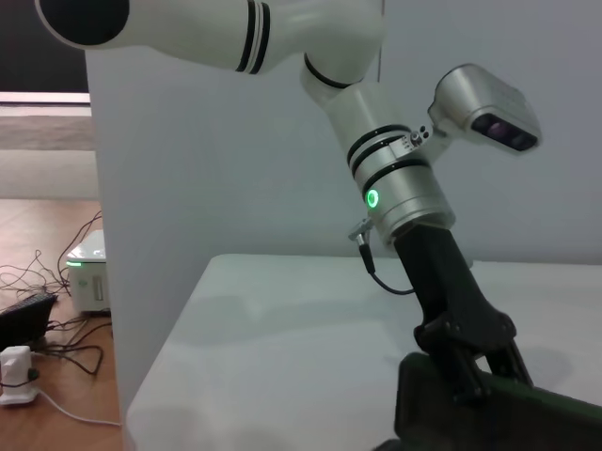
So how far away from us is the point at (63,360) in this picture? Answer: Roughly 2.054m
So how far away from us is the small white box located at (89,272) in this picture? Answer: Roughly 2.270m
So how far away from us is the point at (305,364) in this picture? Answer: Roughly 0.542m
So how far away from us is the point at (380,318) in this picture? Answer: Roughly 0.642m
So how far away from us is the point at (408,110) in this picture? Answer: Roughly 0.772m
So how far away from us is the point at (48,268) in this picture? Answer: Roughly 2.831m
